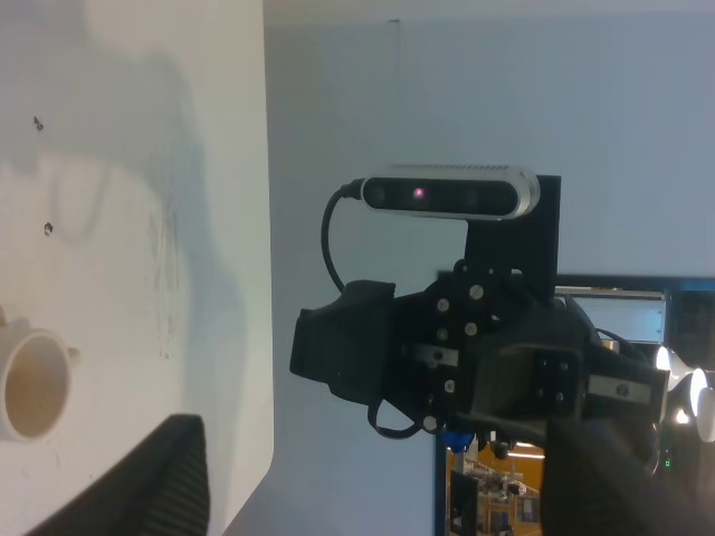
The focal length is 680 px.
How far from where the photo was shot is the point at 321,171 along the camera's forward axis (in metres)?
1.100

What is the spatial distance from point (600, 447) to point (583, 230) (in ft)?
3.167

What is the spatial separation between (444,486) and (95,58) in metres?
0.855

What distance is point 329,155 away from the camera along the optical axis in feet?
3.594

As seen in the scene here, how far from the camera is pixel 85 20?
1.490 ft

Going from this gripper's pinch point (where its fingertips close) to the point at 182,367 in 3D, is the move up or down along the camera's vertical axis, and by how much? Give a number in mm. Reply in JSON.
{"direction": "down", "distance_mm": 55}

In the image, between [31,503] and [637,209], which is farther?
[637,209]

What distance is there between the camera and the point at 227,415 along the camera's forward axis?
0.709 meters

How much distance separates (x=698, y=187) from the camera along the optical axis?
986mm

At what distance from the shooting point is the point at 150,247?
54.0 cm

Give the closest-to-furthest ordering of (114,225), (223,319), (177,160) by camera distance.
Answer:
(114,225)
(177,160)
(223,319)

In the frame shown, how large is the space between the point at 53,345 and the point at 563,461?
0.324m

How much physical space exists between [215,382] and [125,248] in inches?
8.43

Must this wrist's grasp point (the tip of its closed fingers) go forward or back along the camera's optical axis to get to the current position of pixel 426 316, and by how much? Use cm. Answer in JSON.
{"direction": "forward", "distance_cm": 14.9}

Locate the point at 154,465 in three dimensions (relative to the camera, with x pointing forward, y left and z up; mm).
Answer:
(101, 31, -29)

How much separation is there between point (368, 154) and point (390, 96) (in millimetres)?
96

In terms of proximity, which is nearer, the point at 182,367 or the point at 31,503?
the point at 31,503

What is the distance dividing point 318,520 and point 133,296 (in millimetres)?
736

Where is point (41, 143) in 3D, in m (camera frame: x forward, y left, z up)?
(0.411, 0.193, 0.077)

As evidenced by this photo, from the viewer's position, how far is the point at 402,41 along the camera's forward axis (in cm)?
104.9

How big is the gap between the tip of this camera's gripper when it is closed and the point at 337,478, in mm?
1038

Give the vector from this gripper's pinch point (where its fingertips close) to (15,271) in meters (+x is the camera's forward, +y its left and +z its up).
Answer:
(0.264, 0.201, 0.030)

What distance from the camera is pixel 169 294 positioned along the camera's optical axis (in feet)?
1.885

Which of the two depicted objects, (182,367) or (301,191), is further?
(301,191)

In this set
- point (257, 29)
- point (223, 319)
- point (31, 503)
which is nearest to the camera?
point (31, 503)

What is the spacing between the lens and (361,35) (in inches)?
41.82

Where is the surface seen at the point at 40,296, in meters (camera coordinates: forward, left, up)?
(0.411, 0.194, -0.015)
